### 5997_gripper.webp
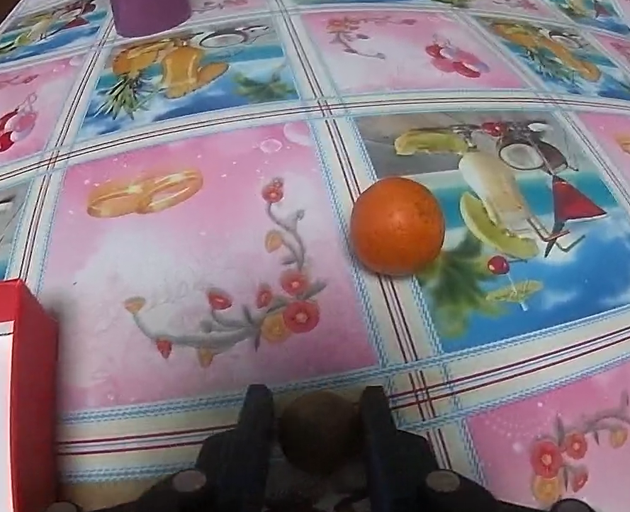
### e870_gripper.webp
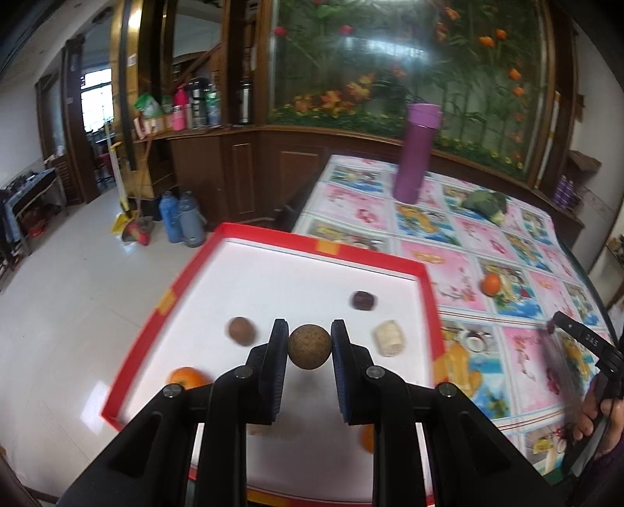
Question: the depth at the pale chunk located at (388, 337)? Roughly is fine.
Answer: About 20 centimetres.

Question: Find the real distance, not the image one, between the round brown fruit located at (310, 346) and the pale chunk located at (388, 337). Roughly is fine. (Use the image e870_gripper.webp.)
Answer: About 12 centimetres.

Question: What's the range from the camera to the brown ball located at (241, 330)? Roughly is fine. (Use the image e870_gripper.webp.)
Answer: About 19 centimetres.

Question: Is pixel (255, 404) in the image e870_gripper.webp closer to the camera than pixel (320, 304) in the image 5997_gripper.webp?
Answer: Yes.

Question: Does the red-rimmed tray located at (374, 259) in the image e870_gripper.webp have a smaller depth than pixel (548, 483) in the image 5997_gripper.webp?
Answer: No.

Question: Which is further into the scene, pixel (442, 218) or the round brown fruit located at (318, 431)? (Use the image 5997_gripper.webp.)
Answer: Pixel (442, 218).

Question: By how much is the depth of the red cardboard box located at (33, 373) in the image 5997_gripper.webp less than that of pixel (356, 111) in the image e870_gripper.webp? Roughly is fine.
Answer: 106 centimetres.

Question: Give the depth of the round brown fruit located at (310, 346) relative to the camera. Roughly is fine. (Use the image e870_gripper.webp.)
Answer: About 11 centimetres.

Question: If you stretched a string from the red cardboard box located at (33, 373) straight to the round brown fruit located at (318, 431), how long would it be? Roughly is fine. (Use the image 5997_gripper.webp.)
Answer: About 9 centimetres.

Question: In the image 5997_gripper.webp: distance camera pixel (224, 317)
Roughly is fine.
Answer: About 15 centimetres.

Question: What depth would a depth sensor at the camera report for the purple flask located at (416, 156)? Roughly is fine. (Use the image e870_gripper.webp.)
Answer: About 42 centimetres.

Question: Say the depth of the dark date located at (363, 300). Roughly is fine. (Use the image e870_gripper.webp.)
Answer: About 24 centimetres.

